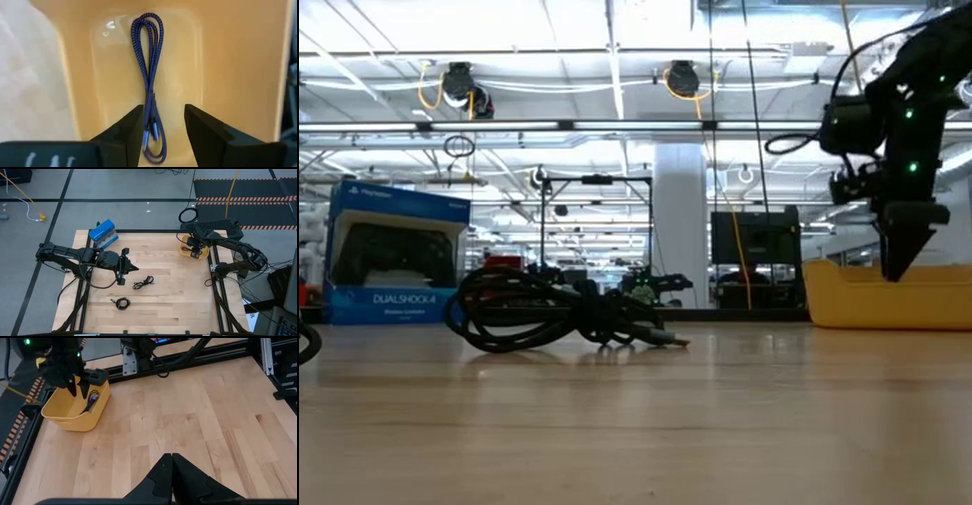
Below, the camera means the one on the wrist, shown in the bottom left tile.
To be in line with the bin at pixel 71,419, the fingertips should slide 23 cm left.
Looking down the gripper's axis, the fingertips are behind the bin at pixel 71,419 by 35 cm.
